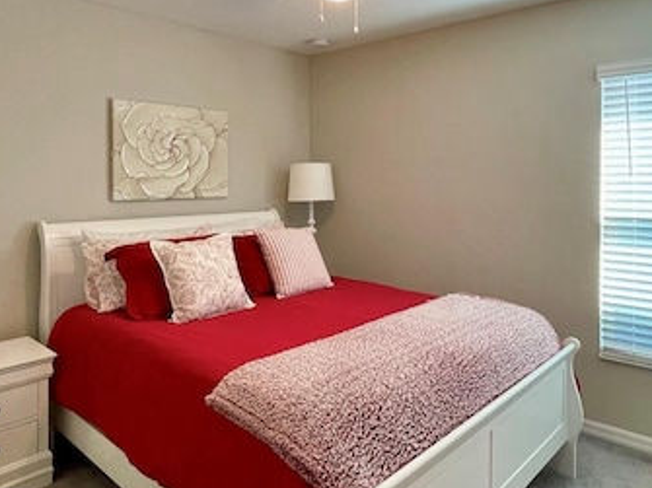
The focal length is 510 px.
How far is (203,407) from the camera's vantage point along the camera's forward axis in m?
1.83

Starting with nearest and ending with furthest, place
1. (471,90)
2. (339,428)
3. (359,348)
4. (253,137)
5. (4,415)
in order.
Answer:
(339,428), (359,348), (4,415), (471,90), (253,137)

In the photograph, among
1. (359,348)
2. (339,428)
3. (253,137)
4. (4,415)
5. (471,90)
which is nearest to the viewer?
(339,428)

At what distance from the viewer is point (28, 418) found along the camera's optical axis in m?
2.57

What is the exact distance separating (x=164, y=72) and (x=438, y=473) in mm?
2829

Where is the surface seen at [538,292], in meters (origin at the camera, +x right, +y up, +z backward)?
(1.29, -0.28, -3.08)

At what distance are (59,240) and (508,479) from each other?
251cm

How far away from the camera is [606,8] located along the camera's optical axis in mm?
2605

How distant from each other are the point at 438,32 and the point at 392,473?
2.85 meters

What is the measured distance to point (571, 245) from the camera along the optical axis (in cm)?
292

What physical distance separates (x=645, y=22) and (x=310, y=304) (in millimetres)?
2338

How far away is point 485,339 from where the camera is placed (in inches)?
84.0

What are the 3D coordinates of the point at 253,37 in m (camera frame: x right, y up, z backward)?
(-0.53, 1.55, -3.68)

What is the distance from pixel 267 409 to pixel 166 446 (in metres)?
0.57

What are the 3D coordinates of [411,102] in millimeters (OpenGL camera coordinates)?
(628, 1039, -3567)

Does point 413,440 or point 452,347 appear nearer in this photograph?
point 413,440

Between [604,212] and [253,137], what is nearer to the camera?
[604,212]

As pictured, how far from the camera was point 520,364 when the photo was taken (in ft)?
7.17

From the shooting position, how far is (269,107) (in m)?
3.96

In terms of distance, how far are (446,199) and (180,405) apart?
2218 mm

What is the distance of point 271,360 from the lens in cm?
189

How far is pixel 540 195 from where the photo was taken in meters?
3.00

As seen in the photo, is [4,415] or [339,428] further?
[4,415]
